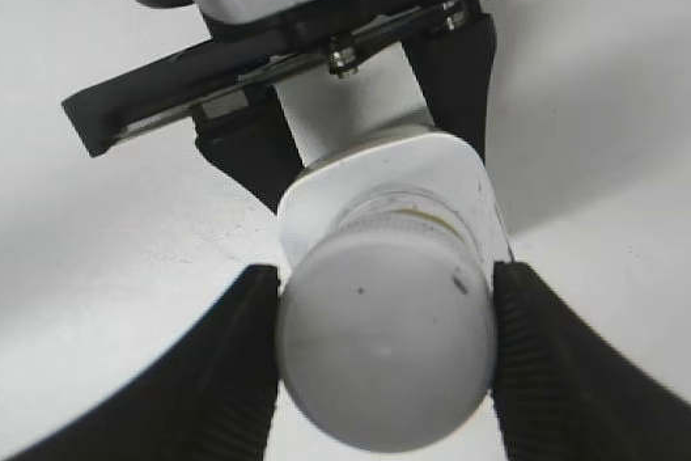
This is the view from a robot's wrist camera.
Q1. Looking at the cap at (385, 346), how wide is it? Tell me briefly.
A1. The real-world width of the cap at (385, 346) is close to 0.036 meters.

